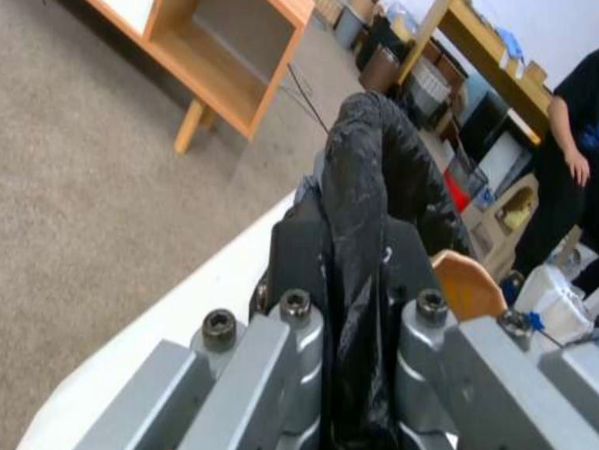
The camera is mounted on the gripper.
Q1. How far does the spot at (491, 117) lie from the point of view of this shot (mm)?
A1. Looks like 3251 mm.

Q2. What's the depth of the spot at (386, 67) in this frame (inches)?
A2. It's about 107.5 in away.

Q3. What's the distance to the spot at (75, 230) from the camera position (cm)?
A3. 67.9 cm or so.

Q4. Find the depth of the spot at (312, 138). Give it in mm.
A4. Maybe 1622 mm.

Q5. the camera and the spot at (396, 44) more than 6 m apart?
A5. no

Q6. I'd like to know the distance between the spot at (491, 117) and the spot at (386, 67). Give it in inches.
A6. Around 45.8 in.

